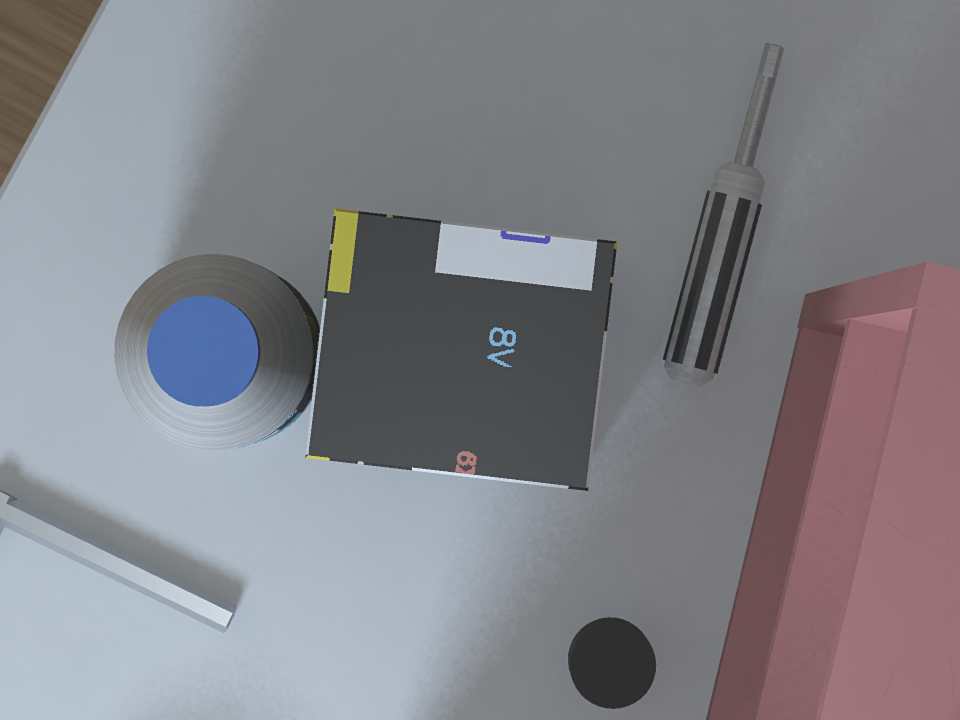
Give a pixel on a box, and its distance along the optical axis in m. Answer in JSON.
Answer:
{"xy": [461, 349], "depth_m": 1.071}

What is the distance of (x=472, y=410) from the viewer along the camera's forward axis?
1071 millimetres

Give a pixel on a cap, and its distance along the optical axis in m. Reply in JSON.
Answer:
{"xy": [611, 663], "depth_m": 1.166}

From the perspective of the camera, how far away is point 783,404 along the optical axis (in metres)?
1.182

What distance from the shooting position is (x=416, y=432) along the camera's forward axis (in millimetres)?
1071

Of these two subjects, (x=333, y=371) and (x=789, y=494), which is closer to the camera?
(x=333, y=371)

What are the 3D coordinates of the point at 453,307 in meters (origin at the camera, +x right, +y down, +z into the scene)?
(-0.007, -0.014, 1.071)

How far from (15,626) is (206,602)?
0.060 meters

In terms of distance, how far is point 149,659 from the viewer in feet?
3.909

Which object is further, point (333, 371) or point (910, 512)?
point (333, 371)

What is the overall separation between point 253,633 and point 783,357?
18.2cm

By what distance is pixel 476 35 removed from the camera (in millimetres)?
1193

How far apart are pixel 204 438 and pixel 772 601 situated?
19.5cm

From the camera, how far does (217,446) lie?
1095mm

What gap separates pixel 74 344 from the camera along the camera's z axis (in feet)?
3.911

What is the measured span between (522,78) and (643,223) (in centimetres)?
5.8

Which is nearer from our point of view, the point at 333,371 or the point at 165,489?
the point at 333,371

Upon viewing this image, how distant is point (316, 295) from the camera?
1.192m

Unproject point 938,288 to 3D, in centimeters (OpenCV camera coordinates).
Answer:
(10.2, -1.6, 87.0)
